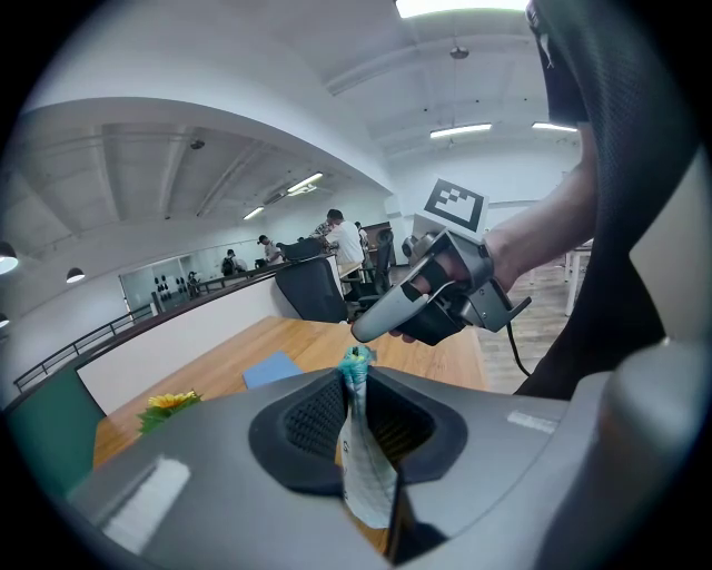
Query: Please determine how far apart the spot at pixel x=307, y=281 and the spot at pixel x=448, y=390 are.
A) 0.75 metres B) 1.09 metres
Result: B)
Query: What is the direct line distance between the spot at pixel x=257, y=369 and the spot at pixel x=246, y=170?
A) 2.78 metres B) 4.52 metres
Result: B)
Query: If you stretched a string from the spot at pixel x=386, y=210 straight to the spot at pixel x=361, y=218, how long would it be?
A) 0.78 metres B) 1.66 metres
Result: A)
